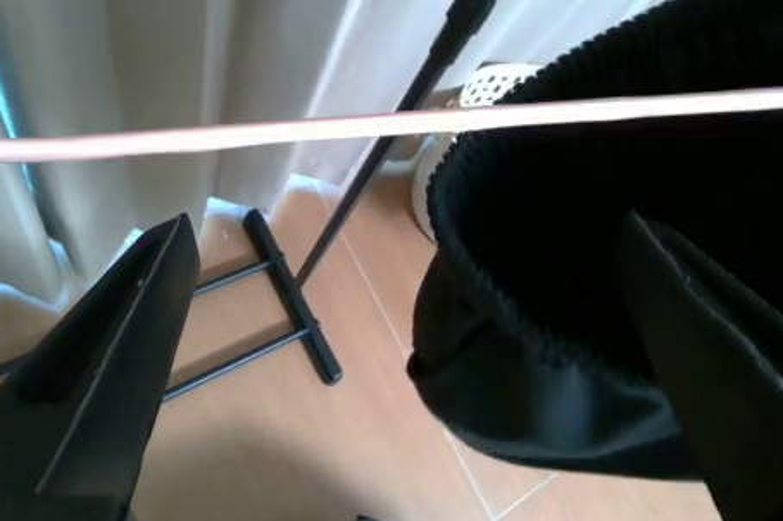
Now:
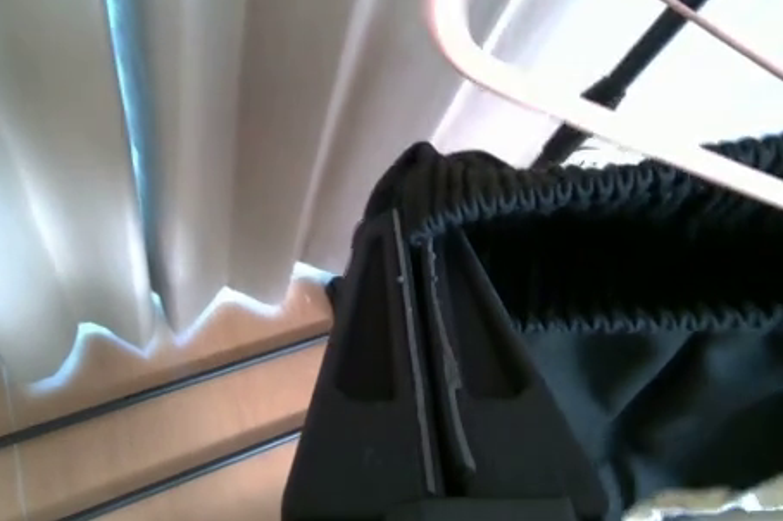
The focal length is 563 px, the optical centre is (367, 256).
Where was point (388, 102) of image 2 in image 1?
[277, 20]
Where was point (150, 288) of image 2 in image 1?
[50, 242]
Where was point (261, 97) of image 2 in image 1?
[134, 17]
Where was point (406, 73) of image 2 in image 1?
out of view
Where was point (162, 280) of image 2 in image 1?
[59, 227]
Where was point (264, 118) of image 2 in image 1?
[142, 41]
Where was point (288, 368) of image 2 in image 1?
[204, 307]
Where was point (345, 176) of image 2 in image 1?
[244, 105]
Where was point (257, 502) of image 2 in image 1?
[187, 444]
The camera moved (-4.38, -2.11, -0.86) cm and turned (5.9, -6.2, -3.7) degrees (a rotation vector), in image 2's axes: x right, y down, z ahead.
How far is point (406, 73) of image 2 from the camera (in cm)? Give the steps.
Match in image 1: out of view, so can't triangulate
Depth ≈ 65.9 cm
